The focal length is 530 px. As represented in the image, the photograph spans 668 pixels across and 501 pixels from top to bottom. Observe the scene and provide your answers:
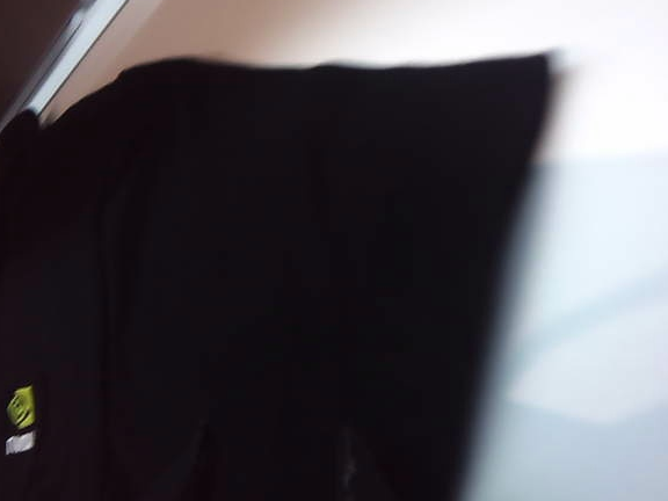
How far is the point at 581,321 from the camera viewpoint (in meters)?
0.091

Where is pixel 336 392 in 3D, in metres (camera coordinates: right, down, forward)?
(0.001, 0.032, 0.120)

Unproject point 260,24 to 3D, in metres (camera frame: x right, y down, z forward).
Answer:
(-0.026, -0.079, 0.183)

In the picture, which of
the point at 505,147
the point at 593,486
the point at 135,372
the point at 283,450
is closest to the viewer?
the point at 593,486

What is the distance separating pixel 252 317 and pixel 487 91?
0.085 m

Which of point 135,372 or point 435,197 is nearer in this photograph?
point 435,197

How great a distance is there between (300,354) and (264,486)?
0.110ft

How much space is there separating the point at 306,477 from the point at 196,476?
0.138ft

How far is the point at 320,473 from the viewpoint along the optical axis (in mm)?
121

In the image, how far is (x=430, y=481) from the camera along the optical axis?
0.340 feet

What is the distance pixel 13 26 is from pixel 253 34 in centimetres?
17.9

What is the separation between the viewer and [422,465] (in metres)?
0.105

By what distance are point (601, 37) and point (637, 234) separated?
3.8cm

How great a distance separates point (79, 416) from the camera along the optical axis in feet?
0.690

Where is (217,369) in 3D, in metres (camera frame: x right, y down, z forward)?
(-0.034, 0.035, 0.156)

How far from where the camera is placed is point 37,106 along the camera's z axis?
33.6cm

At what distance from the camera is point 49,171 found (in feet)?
0.906

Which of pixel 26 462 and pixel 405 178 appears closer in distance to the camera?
pixel 405 178

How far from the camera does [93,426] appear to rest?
0.653ft

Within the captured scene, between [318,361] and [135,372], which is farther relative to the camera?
[135,372]

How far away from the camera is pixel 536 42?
0.106 meters

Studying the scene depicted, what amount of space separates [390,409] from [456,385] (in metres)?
0.016

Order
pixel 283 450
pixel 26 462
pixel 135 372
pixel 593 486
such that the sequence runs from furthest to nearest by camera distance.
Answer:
pixel 26 462, pixel 135 372, pixel 283 450, pixel 593 486
